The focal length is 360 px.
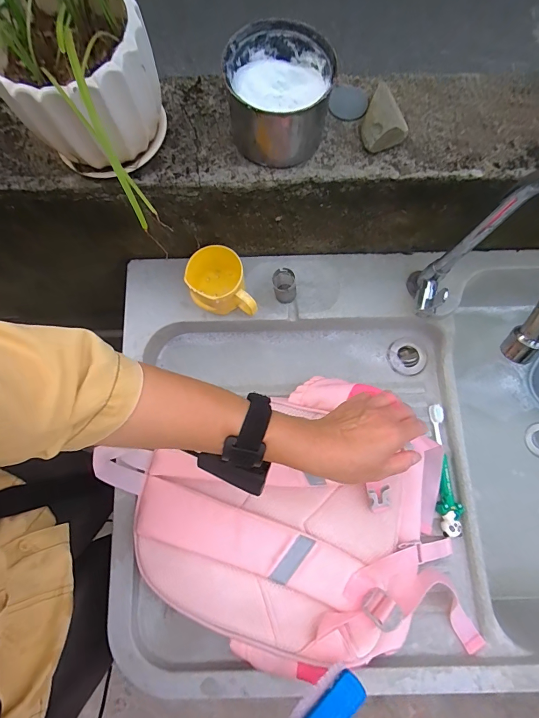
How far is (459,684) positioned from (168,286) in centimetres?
62.2

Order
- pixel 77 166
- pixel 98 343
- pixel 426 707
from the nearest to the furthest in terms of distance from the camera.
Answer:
1. pixel 98 343
2. pixel 77 166
3. pixel 426 707

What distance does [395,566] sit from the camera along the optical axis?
426 mm

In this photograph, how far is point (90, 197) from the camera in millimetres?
401

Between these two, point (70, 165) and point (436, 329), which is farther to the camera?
point (436, 329)

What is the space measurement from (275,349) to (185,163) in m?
0.283

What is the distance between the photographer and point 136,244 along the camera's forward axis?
50.1cm

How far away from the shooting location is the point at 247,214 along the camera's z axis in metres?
0.438

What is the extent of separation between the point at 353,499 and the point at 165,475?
241 mm

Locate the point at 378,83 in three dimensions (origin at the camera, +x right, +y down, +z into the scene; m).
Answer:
(0.119, -0.303, 0.401)

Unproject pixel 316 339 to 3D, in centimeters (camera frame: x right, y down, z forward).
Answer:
(7.4, -3.1, 56.8)

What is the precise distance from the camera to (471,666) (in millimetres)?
442

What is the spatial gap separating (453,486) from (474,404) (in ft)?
0.639

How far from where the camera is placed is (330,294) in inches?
20.49

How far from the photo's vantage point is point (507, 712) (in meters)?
1.208

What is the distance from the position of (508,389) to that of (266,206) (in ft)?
1.726

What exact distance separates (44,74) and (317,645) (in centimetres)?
58.4

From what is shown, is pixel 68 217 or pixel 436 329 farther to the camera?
pixel 436 329

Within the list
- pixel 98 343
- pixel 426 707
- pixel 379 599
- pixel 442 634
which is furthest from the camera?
pixel 426 707

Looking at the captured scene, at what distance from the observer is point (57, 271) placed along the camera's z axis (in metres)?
0.536

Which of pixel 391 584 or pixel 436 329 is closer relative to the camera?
pixel 391 584

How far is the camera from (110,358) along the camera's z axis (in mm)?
275

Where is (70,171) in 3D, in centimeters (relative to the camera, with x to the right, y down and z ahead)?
(-21.0, -19.9, 38.6)
